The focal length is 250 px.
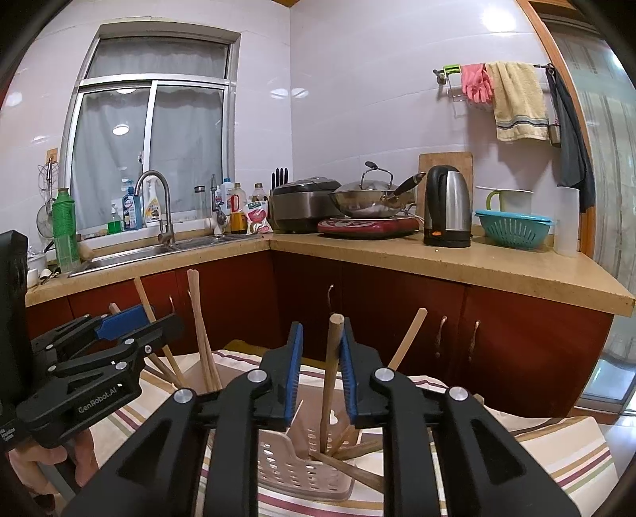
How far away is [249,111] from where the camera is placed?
1338 millimetres

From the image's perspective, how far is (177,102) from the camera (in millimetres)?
1146

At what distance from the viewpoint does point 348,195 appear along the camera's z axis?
2.812ft

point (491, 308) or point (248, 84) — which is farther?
point (248, 84)

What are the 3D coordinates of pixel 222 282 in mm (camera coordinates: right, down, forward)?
(-346, 49, 829)

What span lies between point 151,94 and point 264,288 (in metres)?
1.41

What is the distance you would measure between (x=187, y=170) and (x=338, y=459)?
1.64m

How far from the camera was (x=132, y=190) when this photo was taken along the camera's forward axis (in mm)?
969

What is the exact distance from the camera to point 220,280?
0.82 meters

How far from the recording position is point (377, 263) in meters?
0.59

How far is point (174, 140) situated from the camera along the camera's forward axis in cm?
121.1

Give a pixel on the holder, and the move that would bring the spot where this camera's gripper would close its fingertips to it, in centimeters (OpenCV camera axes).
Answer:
[302, 473], offset (-1.7, 15.8, 4.1)

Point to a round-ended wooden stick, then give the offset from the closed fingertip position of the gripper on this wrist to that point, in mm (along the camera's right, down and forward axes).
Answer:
(333, 358), offset (6, 6, -19)

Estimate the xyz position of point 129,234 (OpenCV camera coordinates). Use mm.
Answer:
(-985, -177, 979)

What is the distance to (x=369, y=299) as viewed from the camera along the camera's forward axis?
64.7 cm

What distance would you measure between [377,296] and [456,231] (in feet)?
0.94

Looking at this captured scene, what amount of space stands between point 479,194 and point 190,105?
1.78m

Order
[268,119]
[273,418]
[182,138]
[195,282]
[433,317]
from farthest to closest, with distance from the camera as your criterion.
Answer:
[268,119]
[182,138]
[433,317]
[195,282]
[273,418]

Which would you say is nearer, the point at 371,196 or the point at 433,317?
the point at 433,317
